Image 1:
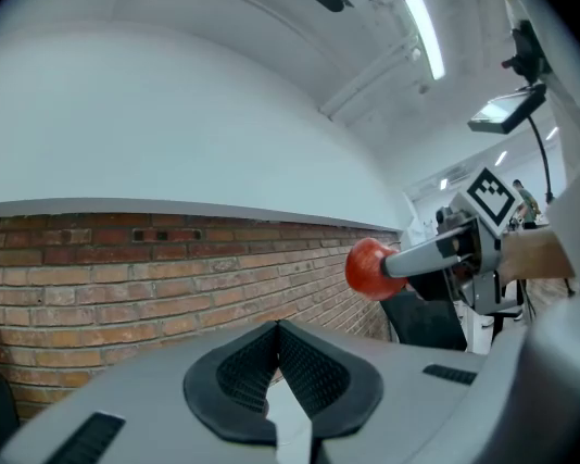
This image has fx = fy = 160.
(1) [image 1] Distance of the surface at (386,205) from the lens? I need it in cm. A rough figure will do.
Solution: 210 cm
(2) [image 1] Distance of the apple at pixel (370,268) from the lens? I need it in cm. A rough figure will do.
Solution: 17 cm
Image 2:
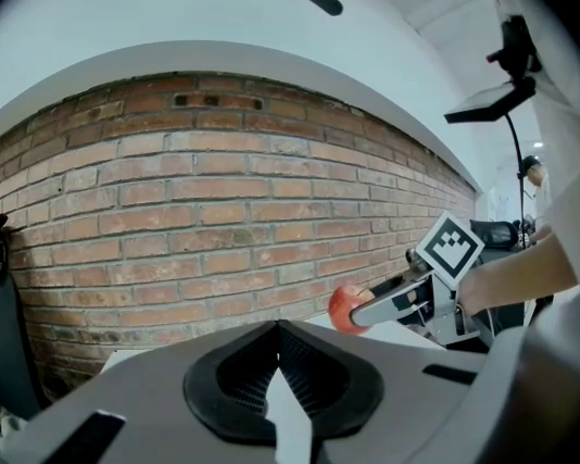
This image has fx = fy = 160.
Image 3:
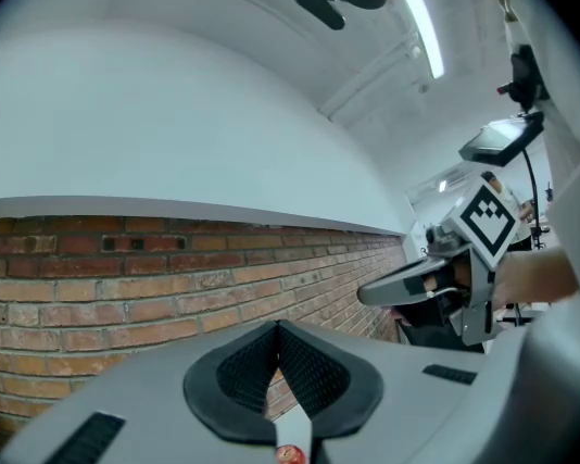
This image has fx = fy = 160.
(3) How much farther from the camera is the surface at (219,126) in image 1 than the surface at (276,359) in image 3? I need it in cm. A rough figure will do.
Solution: 48 cm
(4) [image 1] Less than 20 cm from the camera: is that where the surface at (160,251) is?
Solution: No
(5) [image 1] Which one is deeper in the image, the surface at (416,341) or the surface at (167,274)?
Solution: The surface at (416,341)
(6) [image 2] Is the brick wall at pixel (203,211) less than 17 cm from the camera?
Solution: No
